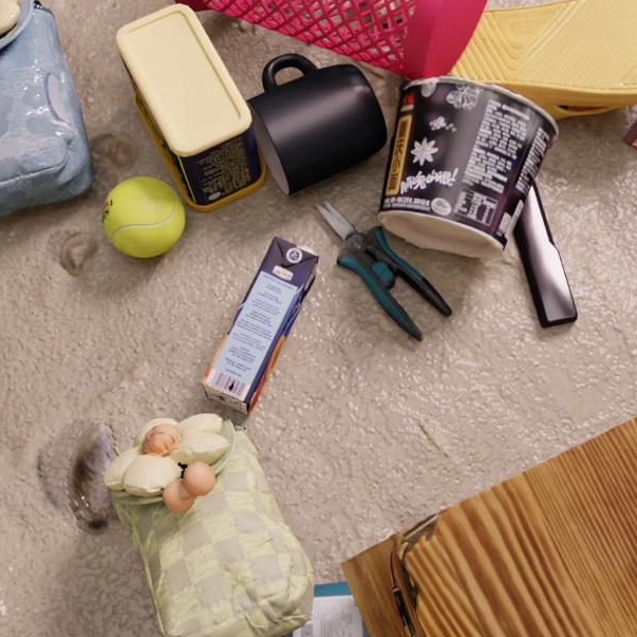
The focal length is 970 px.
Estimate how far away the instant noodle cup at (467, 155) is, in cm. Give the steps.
Edges: (484, 82), (450, 252)
Real span ≈ 13.8 cm
Span in pixels = √((484 − 450)² + (252 − 82)²) = 173 px
Distance from the camera = focal length × real span / span in pixels = 970 × 13.8 / 173 = 77.4 cm
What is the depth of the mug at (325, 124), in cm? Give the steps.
Edges: (284, 54), (336, 174)
Real span ≈ 11.0 cm
Span in pixels = √((336 − 284)² + (174 − 54)²) = 131 px
Distance from the camera = focal length × real span / span in pixels = 970 × 11.0 / 131 = 81.5 cm
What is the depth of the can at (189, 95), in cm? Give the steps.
Edges: (145, 15), (238, 197)
Real span ≈ 16.8 cm
Span in pixels = √((238 − 145)² + (197 − 15)²) = 204 px
Distance from the camera = focal length × real span / span in pixels = 970 × 16.8 / 204 = 79.9 cm
